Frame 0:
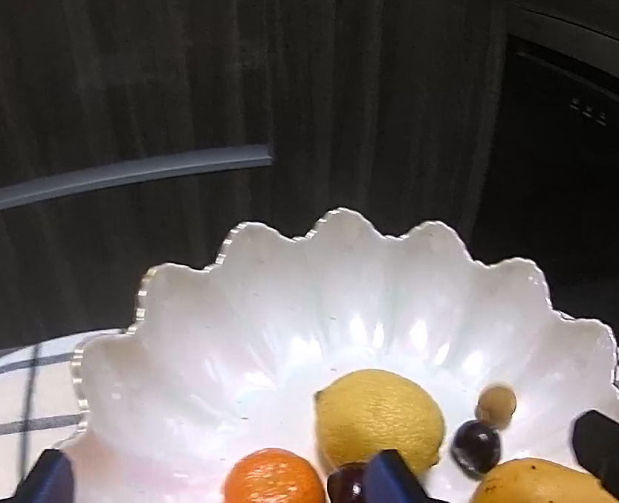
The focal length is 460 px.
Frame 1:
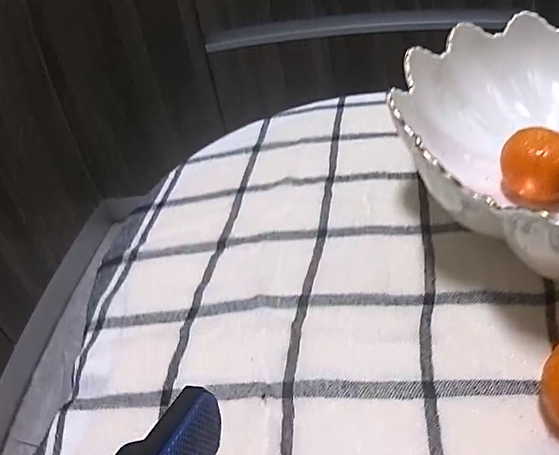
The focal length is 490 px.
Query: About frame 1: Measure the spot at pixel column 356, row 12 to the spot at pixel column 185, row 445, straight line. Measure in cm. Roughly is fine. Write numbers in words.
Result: Eighty-two centimetres.
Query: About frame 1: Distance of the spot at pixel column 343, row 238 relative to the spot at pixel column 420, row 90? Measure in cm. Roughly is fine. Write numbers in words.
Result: Ten centimetres.
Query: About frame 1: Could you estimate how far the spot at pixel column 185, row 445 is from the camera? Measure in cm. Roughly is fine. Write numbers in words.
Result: Ten centimetres.
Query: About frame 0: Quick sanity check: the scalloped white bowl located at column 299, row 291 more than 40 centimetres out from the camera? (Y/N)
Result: N.
